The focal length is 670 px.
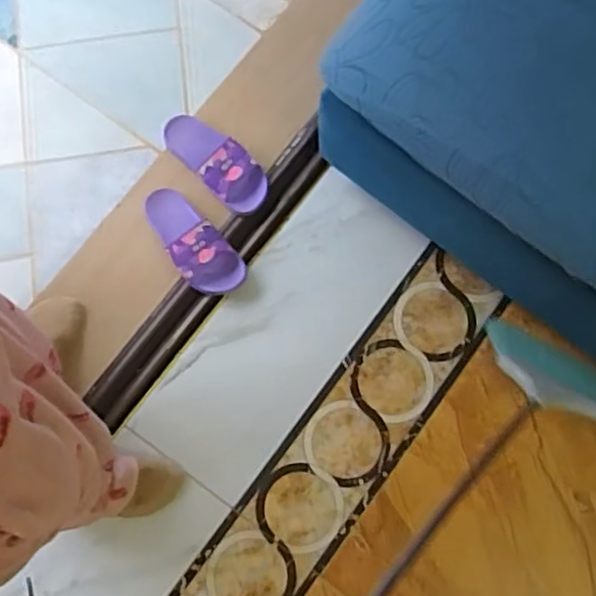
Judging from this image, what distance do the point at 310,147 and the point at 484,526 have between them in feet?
2.49

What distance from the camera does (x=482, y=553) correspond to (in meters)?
1.10

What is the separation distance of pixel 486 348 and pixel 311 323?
12.41 inches

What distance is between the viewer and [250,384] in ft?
3.85

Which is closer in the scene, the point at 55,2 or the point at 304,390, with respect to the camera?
the point at 304,390

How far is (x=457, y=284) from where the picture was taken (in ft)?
3.99

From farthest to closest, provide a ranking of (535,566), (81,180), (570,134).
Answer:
(81,180) > (535,566) > (570,134)

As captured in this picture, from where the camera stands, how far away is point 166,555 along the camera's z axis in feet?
3.62

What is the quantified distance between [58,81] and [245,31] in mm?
395

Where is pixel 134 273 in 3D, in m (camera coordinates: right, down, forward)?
(-0.296, -0.043, 1.232)

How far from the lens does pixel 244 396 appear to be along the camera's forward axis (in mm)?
1169

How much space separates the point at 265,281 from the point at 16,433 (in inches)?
30.77

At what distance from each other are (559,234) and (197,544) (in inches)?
29.52

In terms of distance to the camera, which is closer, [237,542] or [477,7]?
[477,7]

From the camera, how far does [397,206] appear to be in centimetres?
116.9

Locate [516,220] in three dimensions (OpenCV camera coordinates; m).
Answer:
(0.293, -0.103, 0.889)

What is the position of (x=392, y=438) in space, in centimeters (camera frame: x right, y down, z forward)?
(16.5, 24.6, 114.6)

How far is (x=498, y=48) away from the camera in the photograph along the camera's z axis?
89.2cm

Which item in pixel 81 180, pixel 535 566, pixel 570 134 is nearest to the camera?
pixel 570 134

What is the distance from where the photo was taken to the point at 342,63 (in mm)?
926

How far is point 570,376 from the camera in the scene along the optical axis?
1128mm

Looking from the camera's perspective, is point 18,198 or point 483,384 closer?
point 483,384

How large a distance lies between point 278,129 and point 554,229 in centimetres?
62.6
